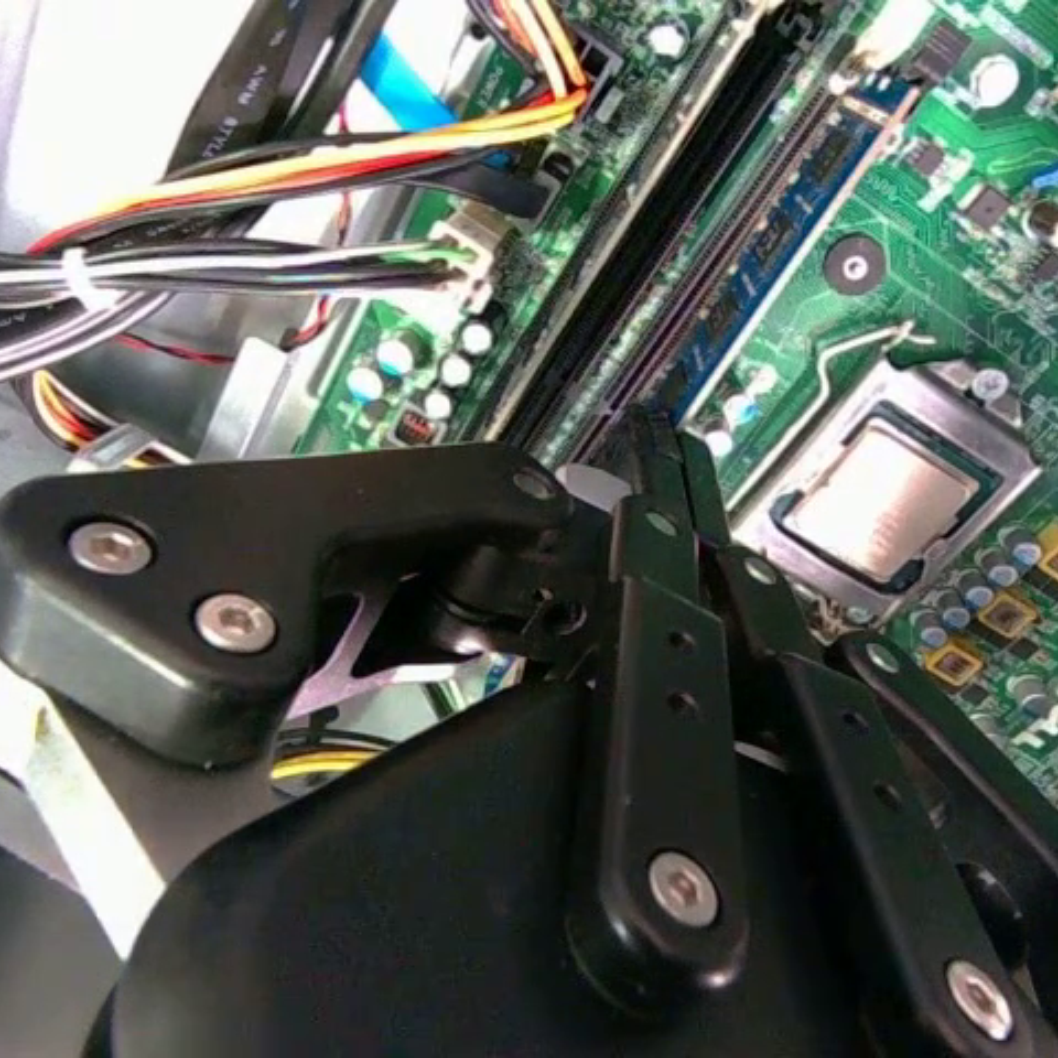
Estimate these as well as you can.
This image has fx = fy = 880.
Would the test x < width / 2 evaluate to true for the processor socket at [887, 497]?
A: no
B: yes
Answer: A
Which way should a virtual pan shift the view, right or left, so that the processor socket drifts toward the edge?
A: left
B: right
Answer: A
